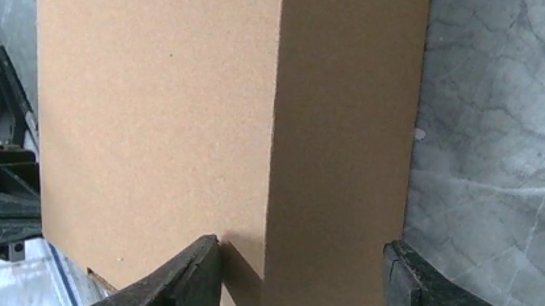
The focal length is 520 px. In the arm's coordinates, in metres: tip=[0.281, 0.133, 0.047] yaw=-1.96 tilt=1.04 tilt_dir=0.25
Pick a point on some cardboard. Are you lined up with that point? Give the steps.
Cardboard: pixel (232, 20)
Spot straight below the gripper: (315, 243)
Offset right in the picture ≈ -0.009 m
Offset up in the picture ≈ 0.060 m
Picture right, in the arm's axes = (cos(yaw), sin(yaw)) = (cos(-1.96), sin(-1.96)) = (-0.379, -0.925)
Picture up, in the arm's axes = (-sin(yaw), cos(yaw)) = (0.925, -0.379)
Move = offset right × picture right + offset up × picture up = -0.009 × (-0.379, -0.925) + 0.060 × (0.925, -0.379) = (0.059, -0.014) m
Target = tip + move = (0.281, 0.133) + (0.059, -0.014) = (0.340, 0.119) m
Length of the move = √(0.059² + (-0.014)²) = 0.061 m
Lined up (within 0.02 m)? 0.061 ≥ 0.02, so no
